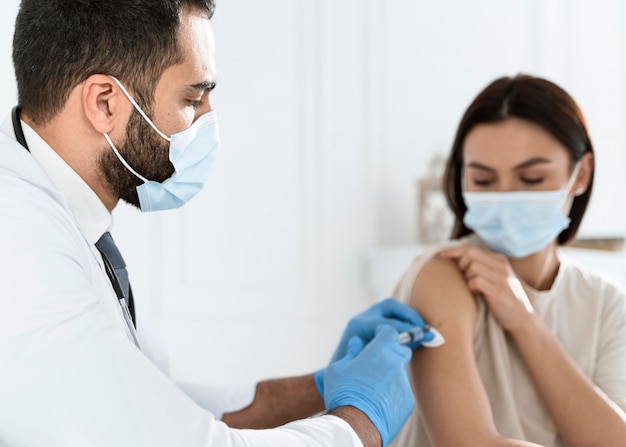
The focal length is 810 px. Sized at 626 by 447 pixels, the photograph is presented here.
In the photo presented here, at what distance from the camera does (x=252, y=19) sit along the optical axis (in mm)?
2715

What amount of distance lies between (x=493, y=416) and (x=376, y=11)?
6.55 ft

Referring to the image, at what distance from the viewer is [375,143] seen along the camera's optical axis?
3143 mm

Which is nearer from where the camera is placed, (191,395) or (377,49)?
(191,395)

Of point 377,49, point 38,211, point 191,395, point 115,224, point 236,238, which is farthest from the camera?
point 377,49

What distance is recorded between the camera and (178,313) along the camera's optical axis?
7.94ft

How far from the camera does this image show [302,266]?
2.87 meters

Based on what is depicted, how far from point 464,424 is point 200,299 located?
1230mm

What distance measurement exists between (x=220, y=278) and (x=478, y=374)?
119 cm

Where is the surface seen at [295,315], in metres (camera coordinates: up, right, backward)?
(-0.32, -0.06, -2.81)

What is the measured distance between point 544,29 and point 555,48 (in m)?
0.12

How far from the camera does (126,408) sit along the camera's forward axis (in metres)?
0.94

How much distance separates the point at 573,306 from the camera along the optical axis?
1.76 meters

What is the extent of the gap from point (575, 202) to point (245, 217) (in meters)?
1.11

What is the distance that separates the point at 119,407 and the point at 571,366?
943 millimetres

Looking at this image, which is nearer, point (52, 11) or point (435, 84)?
point (52, 11)

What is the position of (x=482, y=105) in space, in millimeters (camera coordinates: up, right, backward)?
(261, 375, -1780)

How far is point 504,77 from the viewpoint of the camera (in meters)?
1.85

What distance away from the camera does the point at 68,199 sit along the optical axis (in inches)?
48.3

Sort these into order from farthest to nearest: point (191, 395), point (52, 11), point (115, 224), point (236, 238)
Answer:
point (236, 238) > point (115, 224) > point (191, 395) > point (52, 11)

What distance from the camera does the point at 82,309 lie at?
95 centimetres

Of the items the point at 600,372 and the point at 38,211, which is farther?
the point at 600,372

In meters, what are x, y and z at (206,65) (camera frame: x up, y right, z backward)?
(0.25, -0.17, -1.29)
